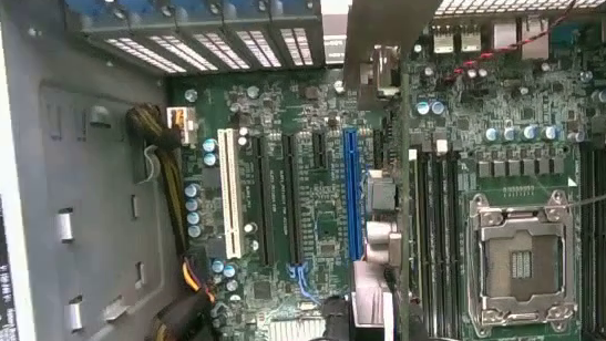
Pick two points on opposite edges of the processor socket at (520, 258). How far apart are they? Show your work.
Physical span: about 8.2 cm
Opposite edges: (518, 208), (523, 324)
Span in pixels = sqrt((523 - 518)^2 + (324 - 208)^2) = 116 px
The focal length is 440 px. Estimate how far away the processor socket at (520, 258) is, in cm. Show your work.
Distance from the camera = focal length * physical span / span in pixels = 440 * 8.2 / 116 = 31.1 cm
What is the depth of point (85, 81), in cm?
19.8
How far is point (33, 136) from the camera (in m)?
0.16
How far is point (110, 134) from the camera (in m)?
0.22
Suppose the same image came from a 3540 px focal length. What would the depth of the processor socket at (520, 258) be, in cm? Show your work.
Distance from the camera = focal length * physical span / span in pixels = 3540 * 8.2 / 116 = 250.2 cm
